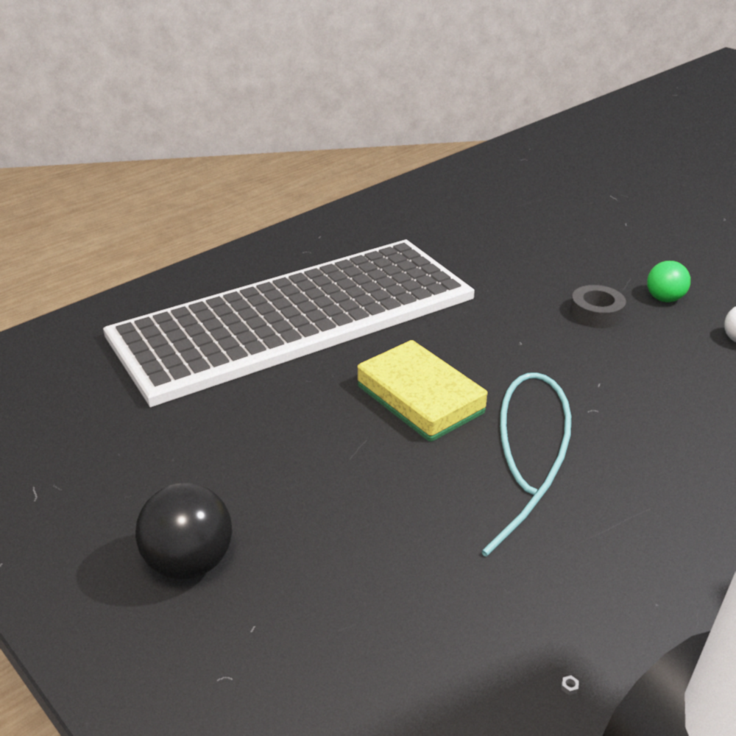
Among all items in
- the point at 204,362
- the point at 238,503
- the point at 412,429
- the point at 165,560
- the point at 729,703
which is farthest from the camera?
the point at 204,362

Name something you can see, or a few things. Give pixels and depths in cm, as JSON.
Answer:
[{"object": "ball", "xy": [668, 281], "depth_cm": 89.7}]

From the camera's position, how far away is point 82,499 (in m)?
0.686

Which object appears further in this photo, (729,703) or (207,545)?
(207,545)

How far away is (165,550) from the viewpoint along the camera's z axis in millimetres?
582

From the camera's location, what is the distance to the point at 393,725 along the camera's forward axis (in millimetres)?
531

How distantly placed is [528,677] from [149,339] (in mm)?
476

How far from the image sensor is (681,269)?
901 mm

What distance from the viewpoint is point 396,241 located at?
3.388ft

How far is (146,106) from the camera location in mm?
3256

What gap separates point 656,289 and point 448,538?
0.407m

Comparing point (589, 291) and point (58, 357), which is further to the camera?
point (589, 291)

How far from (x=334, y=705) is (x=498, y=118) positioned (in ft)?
10.631

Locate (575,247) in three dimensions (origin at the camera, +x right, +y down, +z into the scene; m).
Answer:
(0.243, -0.141, 1.022)

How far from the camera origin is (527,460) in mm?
724

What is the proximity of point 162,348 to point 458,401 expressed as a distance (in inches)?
11.28

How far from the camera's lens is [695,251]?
1.015m

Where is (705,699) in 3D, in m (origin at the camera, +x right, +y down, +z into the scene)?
(0.132, 0.130, 0.341)
